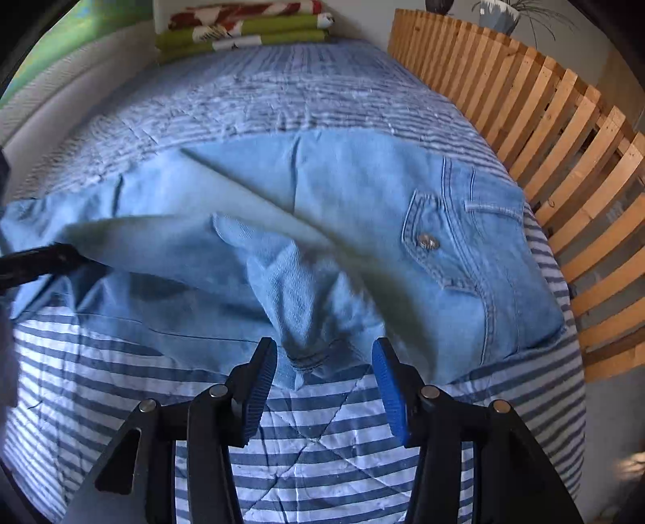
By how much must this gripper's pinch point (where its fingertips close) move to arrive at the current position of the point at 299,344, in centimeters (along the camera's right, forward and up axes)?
(-1.6, 1.1, 0.0)

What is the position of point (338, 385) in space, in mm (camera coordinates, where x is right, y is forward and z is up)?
(10, 172, -77)

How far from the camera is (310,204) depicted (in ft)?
0.697

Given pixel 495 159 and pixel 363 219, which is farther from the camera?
pixel 495 159

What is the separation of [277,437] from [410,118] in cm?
50.4

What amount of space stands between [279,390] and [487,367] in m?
0.181

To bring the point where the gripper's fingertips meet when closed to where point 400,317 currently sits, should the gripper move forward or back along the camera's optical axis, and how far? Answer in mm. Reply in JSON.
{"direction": "forward", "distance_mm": 49}

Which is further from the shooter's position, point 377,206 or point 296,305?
point 377,206

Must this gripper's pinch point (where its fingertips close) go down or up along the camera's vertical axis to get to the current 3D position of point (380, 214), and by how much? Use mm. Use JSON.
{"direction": "up", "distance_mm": 96}

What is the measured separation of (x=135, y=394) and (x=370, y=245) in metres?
0.238

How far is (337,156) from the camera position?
23.0 centimetres

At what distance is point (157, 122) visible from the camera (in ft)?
1.066

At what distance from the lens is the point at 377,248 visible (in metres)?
0.200

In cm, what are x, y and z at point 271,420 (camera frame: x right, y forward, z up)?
(-3.8, 15.5, -9.9)

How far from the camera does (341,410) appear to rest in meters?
0.163

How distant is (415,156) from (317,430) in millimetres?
267

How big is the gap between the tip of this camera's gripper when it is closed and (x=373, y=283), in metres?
0.075

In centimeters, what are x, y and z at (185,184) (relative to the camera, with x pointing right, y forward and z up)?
(-14.2, 21.0, 9.9)

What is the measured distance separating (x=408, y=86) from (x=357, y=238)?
0.587 meters

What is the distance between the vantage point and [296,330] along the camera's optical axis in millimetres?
139

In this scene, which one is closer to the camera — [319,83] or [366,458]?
[366,458]

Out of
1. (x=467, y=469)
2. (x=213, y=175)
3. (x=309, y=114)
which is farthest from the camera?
(x=309, y=114)

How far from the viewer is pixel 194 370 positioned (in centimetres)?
16.5

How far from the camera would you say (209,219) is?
137 millimetres

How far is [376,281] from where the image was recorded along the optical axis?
0.612 feet

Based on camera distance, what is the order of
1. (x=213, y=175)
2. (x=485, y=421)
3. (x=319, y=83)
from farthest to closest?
(x=319, y=83) → (x=213, y=175) → (x=485, y=421)

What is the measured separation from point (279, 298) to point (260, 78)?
579mm
